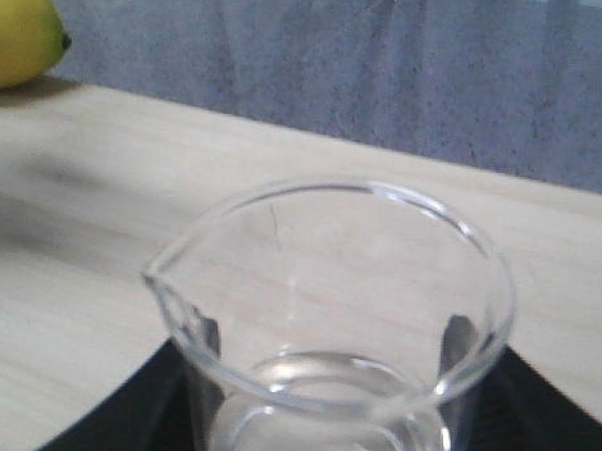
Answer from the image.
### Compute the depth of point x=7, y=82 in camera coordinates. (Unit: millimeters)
323 millimeters

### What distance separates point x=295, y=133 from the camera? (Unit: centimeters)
28.6 centimeters

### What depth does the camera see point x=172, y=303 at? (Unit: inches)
4.5 inches

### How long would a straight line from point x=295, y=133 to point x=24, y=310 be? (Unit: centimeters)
13.7 centimeters

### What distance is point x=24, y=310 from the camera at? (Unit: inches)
7.7 inches

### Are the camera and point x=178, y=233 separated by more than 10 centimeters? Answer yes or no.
yes

